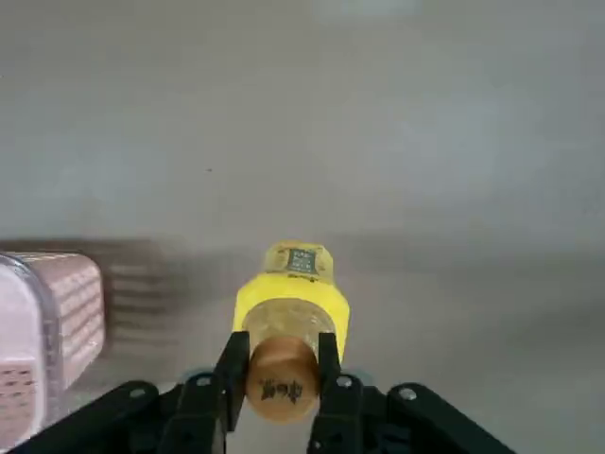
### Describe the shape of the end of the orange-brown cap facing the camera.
Round, like a disc

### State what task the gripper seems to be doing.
The gripper seems to be grasping or handling a bottle by its capped end.

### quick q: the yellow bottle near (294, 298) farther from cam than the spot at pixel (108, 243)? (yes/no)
no

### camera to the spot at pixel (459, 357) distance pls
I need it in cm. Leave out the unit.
55.9

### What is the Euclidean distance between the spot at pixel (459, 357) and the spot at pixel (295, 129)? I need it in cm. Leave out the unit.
42.2

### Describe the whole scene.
A black two-fingered gripper reaches in from the bottom of the view, with its fingers on either side of the orange-brown cap of a yellow and clear bottle. A pink container with a textured side and a clear rim sits at the left edge. The background is a plain, smooth grey surface with soft shadows.

